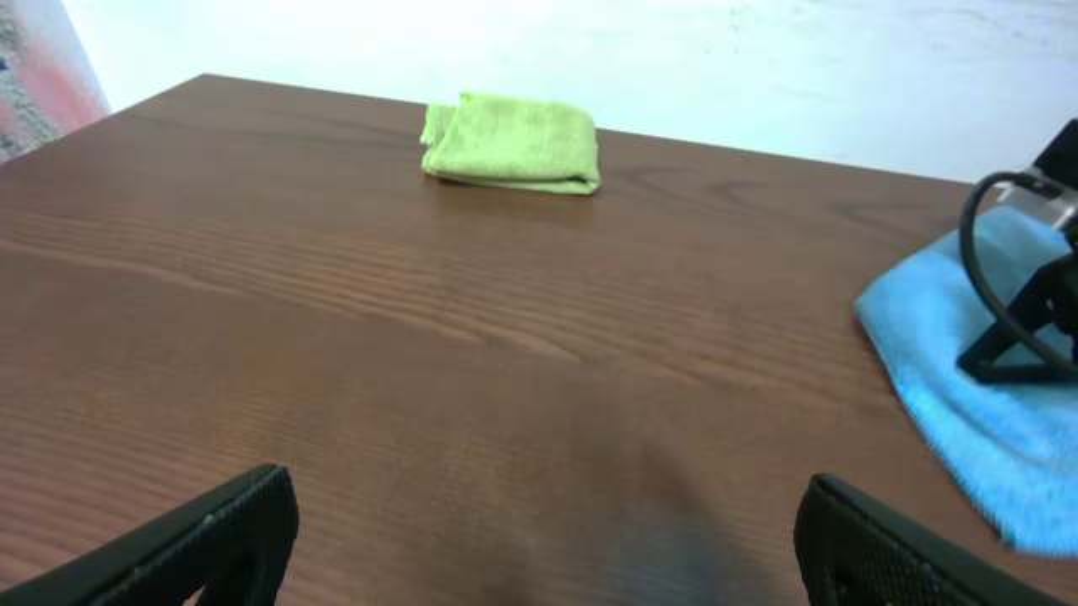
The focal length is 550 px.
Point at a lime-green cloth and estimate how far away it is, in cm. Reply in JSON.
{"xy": [507, 142], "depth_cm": 47.3}
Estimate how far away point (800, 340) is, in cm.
35.0
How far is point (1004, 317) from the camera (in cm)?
28.3
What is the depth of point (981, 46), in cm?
51.3
